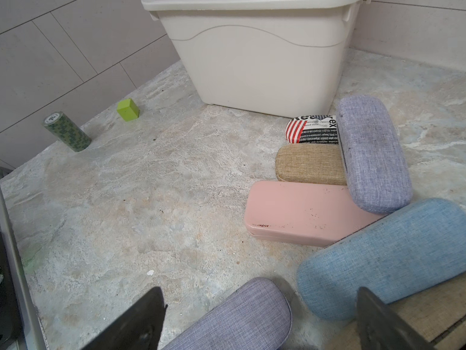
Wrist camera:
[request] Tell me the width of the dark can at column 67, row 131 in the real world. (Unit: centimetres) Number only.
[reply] 4.1
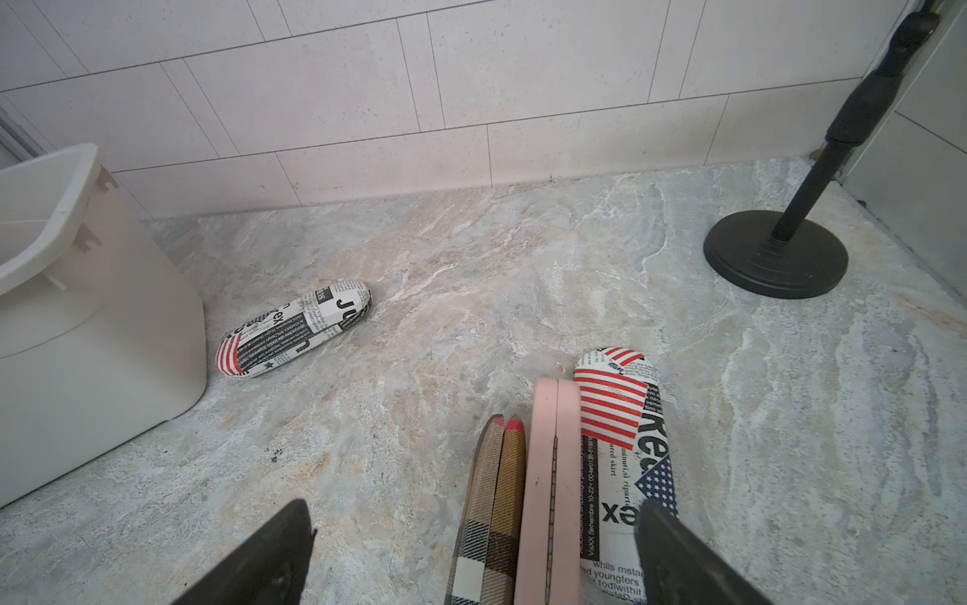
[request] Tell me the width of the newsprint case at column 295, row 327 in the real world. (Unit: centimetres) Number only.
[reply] 5.4
